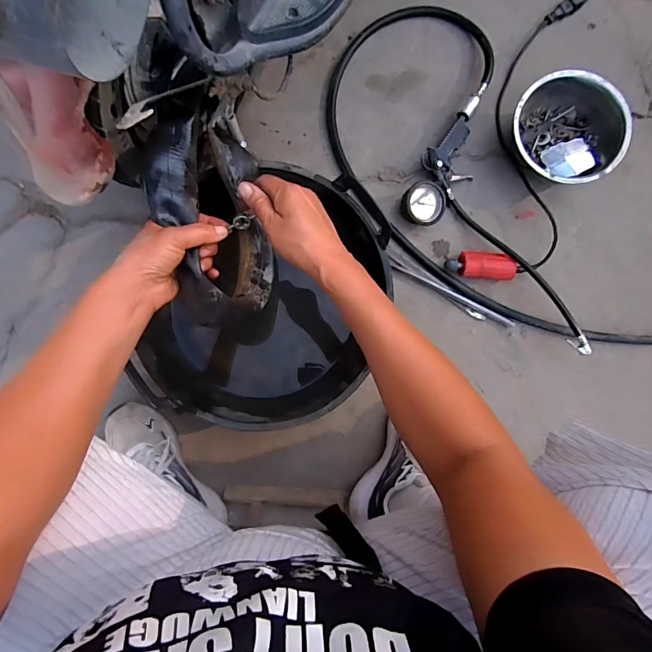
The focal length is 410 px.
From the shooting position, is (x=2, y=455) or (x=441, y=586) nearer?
(x=2, y=455)

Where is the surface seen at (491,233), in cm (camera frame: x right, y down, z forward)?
(29.8, -16.9, 73.8)

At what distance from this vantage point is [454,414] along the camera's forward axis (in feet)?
1.167

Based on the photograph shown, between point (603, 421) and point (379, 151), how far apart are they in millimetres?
613

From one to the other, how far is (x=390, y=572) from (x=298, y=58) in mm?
815

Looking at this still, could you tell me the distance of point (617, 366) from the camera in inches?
27.96

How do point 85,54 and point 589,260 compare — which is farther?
point 589,260

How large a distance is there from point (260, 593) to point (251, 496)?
0.463 m

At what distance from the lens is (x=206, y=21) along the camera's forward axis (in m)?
0.439

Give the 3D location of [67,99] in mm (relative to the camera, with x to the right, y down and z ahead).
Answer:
(-243, -214, 380)

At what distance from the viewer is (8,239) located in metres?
0.705

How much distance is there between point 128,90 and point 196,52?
13.3 cm

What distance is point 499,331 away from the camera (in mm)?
722

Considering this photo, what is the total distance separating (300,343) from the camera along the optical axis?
1.257m

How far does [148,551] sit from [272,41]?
530 millimetres

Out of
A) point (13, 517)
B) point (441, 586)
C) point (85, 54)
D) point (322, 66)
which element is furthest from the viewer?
point (322, 66)

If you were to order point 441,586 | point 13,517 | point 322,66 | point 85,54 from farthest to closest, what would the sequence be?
point 322,66 → point 441,586 → point 85,54 → point 13,517

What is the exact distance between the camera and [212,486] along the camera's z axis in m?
0.685

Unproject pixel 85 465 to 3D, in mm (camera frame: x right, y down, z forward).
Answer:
(-217, 125, 376)

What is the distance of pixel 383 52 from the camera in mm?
746

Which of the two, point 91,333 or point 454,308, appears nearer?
point 91,333

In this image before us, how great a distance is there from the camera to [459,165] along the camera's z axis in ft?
2.442

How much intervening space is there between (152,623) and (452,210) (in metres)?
0.691
